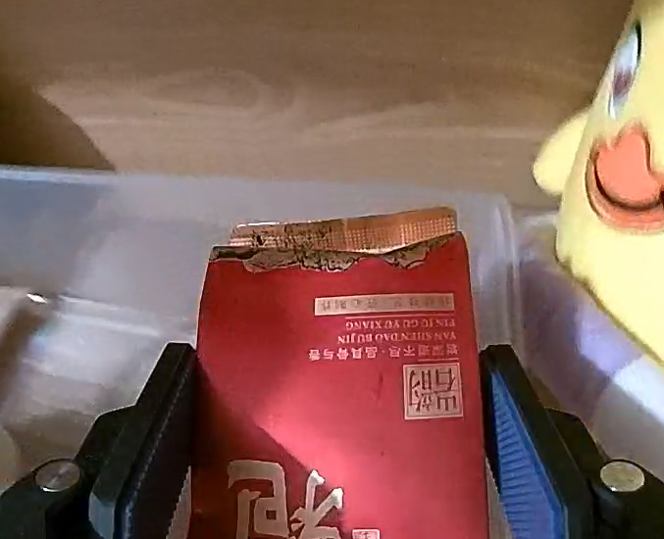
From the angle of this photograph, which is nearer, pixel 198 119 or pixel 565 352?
pixel 565 352

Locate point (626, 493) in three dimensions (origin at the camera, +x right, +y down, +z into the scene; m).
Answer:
(0.041, 0.033, 0.075)

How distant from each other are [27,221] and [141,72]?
0.095 metres

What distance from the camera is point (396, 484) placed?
0.319 ft

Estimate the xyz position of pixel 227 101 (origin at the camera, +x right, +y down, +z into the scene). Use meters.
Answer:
(-0.051, -0.080, 0.279)

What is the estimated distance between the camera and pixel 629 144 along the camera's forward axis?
15.3 cm

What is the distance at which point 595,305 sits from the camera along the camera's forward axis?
0.152 metres

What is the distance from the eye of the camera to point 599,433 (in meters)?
0.133

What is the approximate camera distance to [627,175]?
0.153 metres

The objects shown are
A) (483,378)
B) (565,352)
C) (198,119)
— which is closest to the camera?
(483,378)

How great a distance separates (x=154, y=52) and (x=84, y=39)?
0.038m

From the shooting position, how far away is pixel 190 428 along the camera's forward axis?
4.16 inches

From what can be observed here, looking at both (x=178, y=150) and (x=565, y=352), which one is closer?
(x=565, y=352)

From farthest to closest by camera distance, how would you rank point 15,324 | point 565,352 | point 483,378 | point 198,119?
1. point 198,119
2. point 15,324
3. point 565,352
4. point 483,378

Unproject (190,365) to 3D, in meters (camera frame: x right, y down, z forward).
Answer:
(-0.027, 0.018, 0.112)

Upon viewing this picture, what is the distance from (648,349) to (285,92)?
0.197 meters

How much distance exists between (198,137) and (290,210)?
4.50 inches

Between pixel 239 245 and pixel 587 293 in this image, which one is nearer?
pixel 239 245

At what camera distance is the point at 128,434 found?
0.292 ft

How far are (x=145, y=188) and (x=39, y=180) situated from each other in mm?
46

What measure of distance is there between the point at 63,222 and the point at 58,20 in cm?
11.0

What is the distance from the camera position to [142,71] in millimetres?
273

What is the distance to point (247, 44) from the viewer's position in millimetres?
257
